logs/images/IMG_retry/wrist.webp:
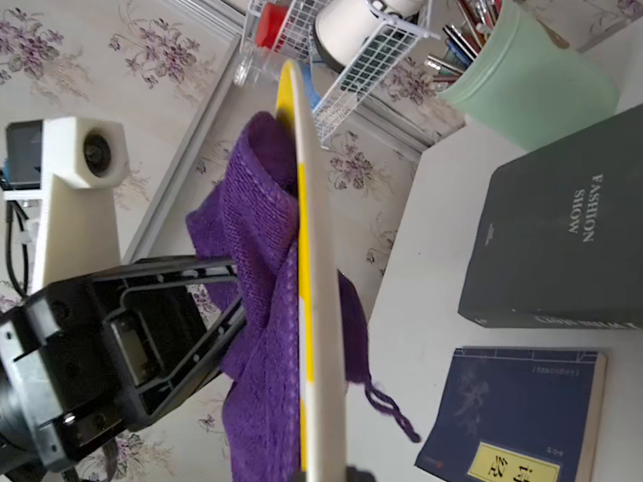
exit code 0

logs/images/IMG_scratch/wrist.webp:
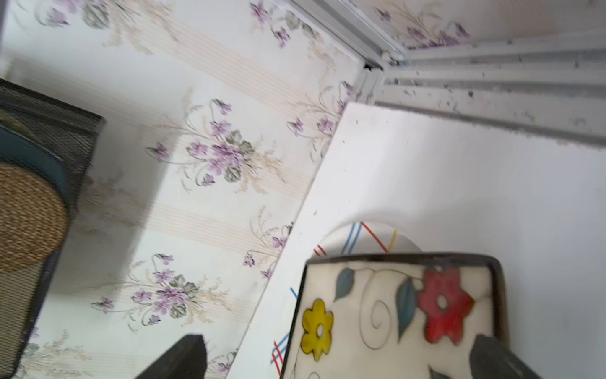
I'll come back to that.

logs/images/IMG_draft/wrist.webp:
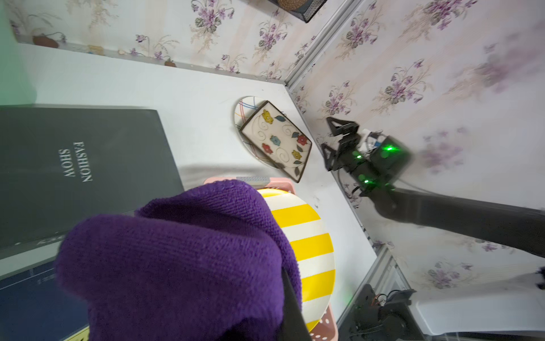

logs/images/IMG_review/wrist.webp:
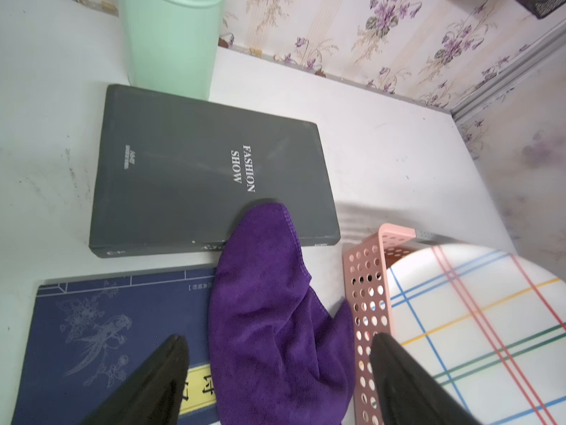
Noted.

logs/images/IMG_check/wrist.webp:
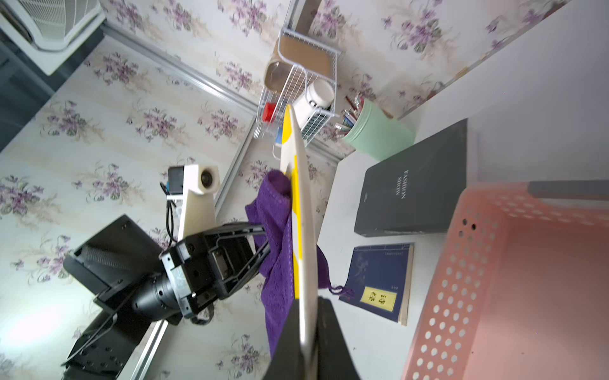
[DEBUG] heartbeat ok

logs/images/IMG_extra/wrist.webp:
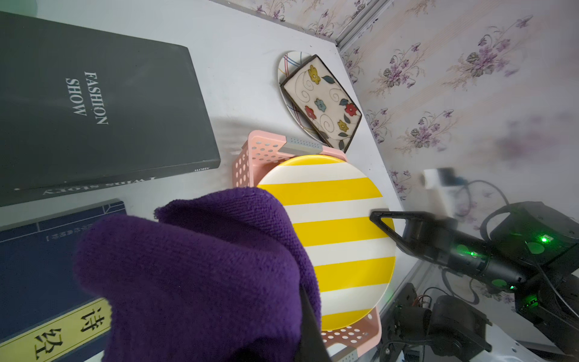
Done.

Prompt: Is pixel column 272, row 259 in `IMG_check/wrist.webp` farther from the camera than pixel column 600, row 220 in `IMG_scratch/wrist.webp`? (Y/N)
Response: Y

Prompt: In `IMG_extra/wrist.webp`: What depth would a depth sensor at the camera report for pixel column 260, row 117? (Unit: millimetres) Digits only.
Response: 409

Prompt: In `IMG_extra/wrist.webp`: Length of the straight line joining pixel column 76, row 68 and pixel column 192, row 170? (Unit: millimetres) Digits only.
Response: 157

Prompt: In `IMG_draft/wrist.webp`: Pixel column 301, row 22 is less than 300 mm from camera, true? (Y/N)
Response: N

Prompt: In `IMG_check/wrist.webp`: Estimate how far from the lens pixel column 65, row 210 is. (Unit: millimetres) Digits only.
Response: 597

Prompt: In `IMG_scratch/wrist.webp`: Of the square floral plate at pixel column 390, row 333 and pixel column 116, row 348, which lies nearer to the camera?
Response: square floral plate at pixel column 390, row 333

